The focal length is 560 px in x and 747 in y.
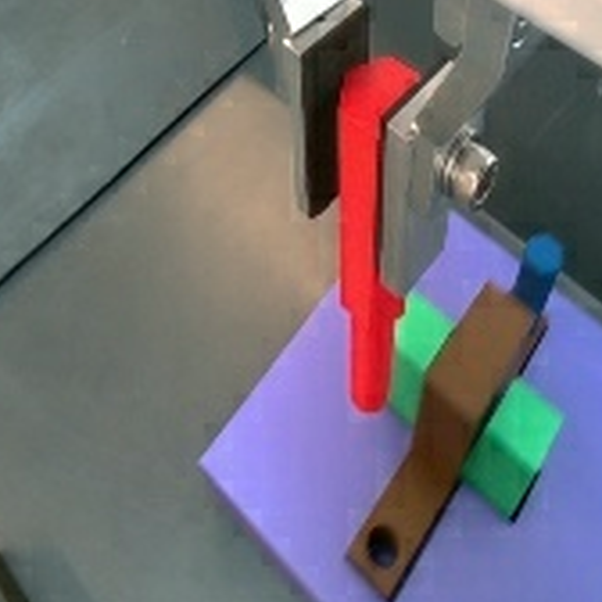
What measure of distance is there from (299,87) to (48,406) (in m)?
0.370

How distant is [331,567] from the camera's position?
316mm

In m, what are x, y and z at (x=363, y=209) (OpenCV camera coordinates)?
(0.016, -0.017, 0.141)

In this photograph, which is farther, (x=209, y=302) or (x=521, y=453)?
(x=209, y=302)

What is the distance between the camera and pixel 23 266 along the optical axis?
1.618 feet

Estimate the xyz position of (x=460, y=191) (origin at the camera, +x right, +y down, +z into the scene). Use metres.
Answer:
(0.033, -0.017, 0.115)

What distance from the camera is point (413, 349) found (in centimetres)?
31.3

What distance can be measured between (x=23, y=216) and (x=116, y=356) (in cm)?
13.0

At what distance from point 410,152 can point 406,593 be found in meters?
0.243

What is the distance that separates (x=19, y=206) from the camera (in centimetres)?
48.7

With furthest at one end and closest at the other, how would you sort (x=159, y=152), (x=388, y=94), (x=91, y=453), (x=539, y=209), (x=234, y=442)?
(x=159, y=152) > (x=539, y=209) > (x=91, y=453) > (x=234, y=442) > (x=388, y=94)

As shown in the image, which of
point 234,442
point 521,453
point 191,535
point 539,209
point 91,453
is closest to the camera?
point 521,453

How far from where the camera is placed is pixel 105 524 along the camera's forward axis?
391mm

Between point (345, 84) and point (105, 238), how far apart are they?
0.406 meters

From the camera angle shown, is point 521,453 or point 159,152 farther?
point 159,152

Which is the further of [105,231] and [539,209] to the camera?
[105,231]

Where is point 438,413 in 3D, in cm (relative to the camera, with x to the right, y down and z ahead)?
(7.2, 4.4, 28.4)

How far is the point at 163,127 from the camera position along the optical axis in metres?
0.547

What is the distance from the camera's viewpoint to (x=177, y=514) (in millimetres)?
391

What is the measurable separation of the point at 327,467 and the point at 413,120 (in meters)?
0.247

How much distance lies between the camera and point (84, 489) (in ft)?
1.323

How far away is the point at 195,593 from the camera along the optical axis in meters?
0.367

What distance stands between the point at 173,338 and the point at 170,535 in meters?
0.120
